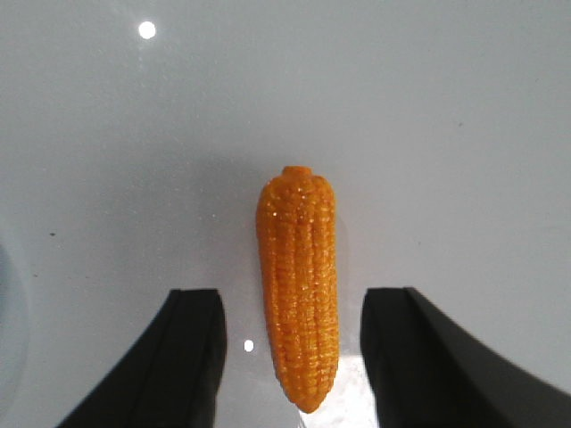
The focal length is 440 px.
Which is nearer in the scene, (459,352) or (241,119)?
(459,352)

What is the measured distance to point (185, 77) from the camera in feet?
0.955

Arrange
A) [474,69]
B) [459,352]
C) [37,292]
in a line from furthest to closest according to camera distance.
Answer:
[474,69] > [37,292] > [459,352]

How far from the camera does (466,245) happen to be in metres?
0.285

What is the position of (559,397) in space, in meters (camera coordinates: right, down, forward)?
(0.044, 0.030, 0.069)

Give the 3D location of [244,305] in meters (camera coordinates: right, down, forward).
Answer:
(-0.024, 0.064, 0.275)

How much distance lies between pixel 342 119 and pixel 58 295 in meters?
0.211

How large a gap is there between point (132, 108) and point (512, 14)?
0.266 meters

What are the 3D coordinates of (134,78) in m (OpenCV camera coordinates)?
(-0.097, -0.082, 0.290)

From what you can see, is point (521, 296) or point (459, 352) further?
point (521, 296)

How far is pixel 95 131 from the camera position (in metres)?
0.285

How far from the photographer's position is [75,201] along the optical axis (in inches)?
10.98

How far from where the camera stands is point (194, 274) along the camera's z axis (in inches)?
10.88

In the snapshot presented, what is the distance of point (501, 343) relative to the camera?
0.278m

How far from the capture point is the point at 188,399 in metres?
0.076

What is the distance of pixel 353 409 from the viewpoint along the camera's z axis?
27.1 centimetres

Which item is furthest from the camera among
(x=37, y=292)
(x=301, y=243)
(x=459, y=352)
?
(x=37, y=292)

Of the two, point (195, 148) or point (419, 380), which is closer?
point (419, 380)

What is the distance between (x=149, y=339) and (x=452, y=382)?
0.195ft

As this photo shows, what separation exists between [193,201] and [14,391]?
0.508 feet

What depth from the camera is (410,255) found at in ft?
0.927

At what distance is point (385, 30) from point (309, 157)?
10.3cm

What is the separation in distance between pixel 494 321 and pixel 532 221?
69 mm
